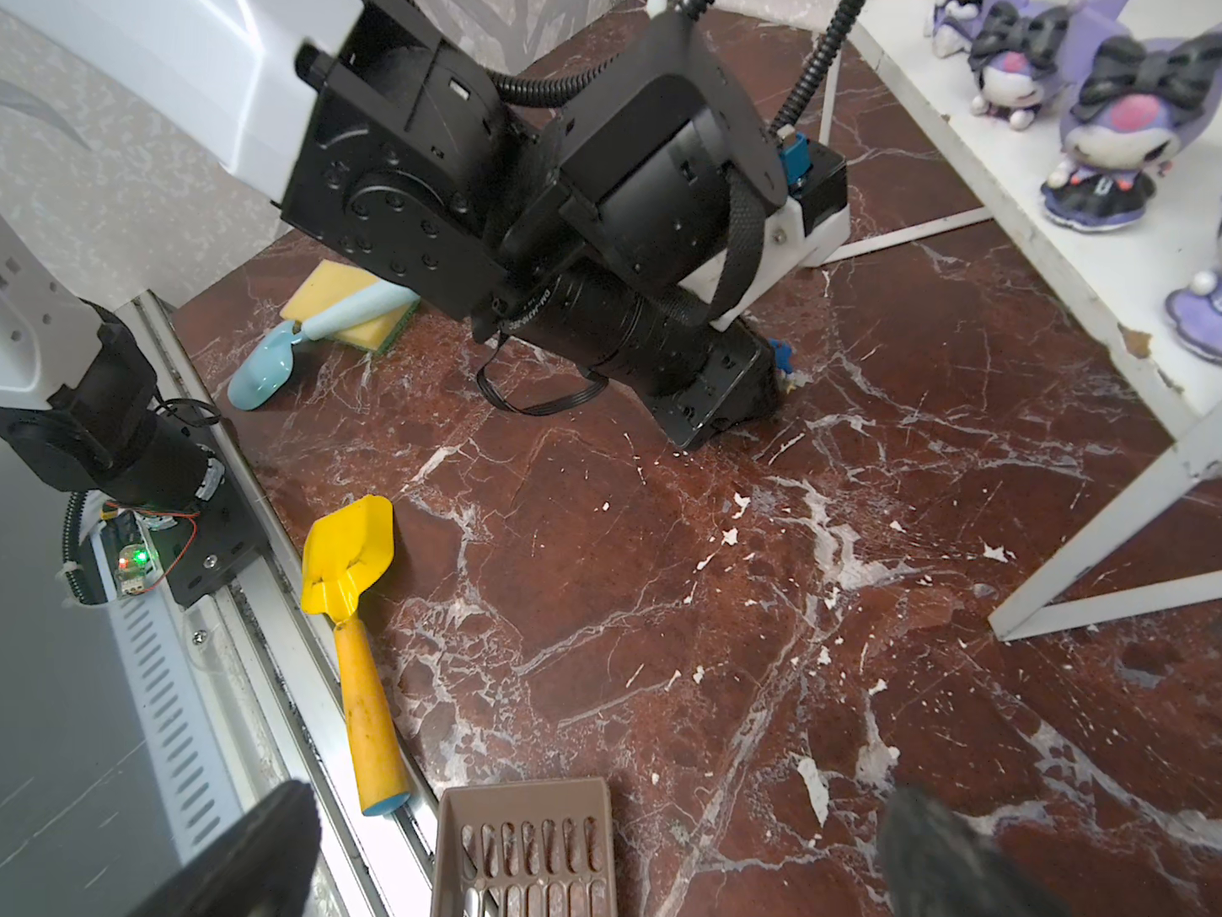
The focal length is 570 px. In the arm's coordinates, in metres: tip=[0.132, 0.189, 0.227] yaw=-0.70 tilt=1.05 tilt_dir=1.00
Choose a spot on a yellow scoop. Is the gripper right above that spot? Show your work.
Yellow scoop: pixel (351, 538)
Where the gripper would land: (688, 849)
Offset right in the image: about -0.208 m
Offset up in the image: about 0.171 m
Image right, in the arm's axes = (cos(yaw), sin(yaw)) = (cos(-0.70), sin(-0.70)) = (0.765, -0.644)
Image up, in the arm's axes = (-sin(yaw), cos(yaw)) = (0.644, 0.765)
Move = offset right * image right + offset up * image up = -0.208 * (0.765, -0.644) + 0.171 * (0.644, 0.765) = (-0.049, 0.265) m
New position = tip + move = (0.132, 0.189) + (-0.049, 0.265) = (0.083, 0.454) m
Length of the move = sqrt((-0.049)^2 + 0.265^2) = 0.269 m
Lined up (within 0.02 m)? 0.269 >= 0.02, so no
